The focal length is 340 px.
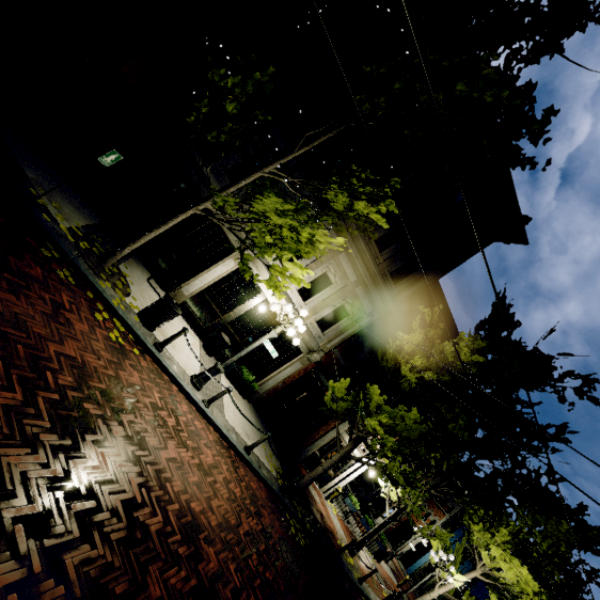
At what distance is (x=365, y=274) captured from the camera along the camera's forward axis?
13931mm

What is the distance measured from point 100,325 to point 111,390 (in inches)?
66.8

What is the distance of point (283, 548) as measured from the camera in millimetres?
8328

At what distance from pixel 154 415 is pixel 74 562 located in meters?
3.32

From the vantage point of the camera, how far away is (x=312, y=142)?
872 cm

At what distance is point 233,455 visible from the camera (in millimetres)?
9177

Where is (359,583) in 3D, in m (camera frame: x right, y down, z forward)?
(2.26, 10.74, 12.44)

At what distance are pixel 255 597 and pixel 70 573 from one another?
156 inches

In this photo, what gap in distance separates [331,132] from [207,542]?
29.6 ft

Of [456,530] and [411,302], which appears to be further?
[456,530]

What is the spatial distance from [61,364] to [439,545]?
61.6 feet

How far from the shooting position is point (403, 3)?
8.71ft

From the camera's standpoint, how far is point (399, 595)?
48.2 ft

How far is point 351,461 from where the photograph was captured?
55.9 ft

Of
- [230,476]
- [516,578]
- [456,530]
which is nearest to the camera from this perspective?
[230,476]

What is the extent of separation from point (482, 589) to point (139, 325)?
123ft

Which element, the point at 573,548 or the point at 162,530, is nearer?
the point at 162,530

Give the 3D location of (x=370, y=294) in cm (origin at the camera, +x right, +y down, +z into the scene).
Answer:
(301, -23, 1427)

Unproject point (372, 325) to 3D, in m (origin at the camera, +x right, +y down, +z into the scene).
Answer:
(3.22, 1.13, 14.98)

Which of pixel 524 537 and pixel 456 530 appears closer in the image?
pixel 524 537

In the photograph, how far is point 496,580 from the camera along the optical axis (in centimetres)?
1592

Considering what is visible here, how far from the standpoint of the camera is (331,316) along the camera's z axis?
46.9 feet

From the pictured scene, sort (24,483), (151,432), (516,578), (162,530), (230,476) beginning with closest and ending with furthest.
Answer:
(24,483) → (162,530) → (151,432) → (230,476) → (516,578)
